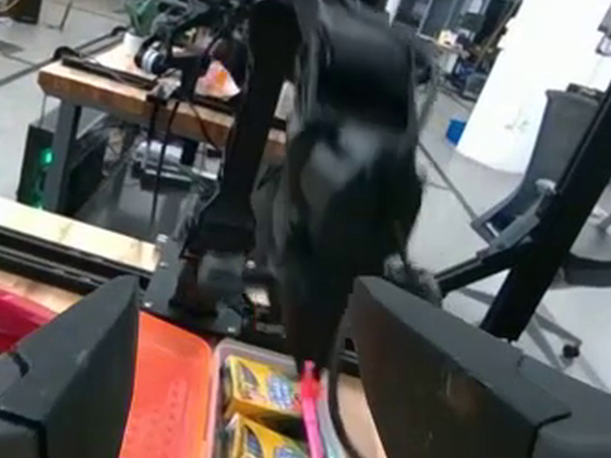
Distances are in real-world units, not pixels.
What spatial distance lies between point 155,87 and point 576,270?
1.841 metres

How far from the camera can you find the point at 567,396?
2.75 inches

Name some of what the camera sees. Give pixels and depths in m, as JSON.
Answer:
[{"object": "yellow-and-green crayon boxes", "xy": [272, 427], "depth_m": 0.645}, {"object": "pink marker", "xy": [311, 420], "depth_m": 0.661}]

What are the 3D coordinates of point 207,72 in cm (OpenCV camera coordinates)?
(-29.9, -47.5, 177.8)

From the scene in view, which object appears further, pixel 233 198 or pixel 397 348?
pixel 233 198

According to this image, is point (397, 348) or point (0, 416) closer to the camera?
point (0, 416)

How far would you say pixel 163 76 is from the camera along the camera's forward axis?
1738 millimetres

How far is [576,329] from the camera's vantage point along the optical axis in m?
3.334

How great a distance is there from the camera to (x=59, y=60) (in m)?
1.768

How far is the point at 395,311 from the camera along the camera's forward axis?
9.2 cm

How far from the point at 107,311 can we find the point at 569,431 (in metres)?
0.059

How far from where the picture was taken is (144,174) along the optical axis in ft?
9.012

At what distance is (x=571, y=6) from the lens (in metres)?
4.953

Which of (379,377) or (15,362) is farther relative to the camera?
(379,377)

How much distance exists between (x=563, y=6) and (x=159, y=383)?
519.2cm

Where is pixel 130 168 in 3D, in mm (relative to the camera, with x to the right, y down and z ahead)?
(-838, -286, 2754)

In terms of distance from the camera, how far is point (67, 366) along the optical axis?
6.7 centimetres

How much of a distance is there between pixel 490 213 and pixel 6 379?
119.28 inches
